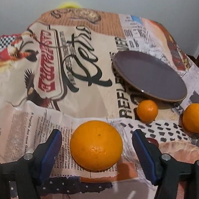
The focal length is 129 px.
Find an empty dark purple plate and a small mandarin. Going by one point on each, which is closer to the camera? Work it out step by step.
Empty dark purple plate: at (149, 75), depth: about 29.0 cm
Small mandarin: at (147, 111), depth: about 19.2 cm
Compare the depths: 19.2 < 29.0
Closer to the camera: small mandarin
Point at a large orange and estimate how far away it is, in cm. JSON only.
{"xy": [96, 147], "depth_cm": 12.6}
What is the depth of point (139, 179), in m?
0.136
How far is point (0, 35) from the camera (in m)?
0.991
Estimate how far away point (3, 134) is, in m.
0.162
